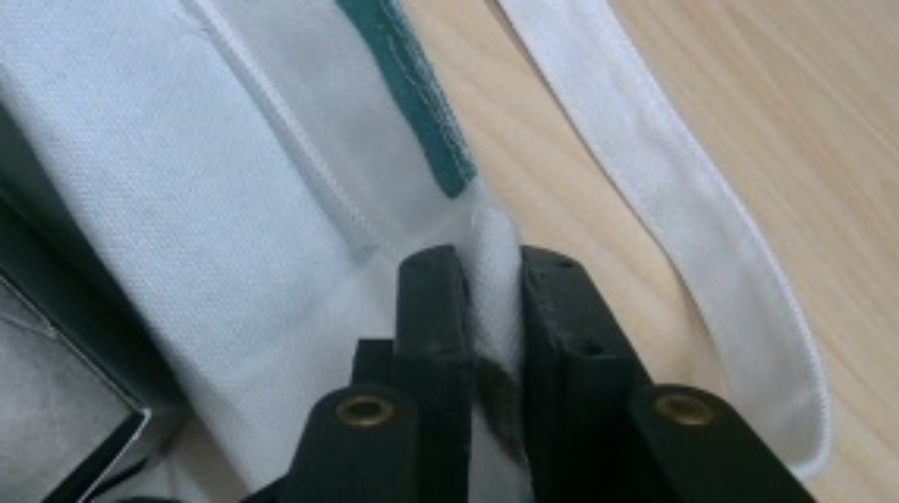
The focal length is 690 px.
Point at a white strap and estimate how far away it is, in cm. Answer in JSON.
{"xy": [661, 171], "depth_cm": 18.6}
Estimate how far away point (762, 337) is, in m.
0.183
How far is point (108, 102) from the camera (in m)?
0.123
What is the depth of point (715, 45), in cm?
20.6
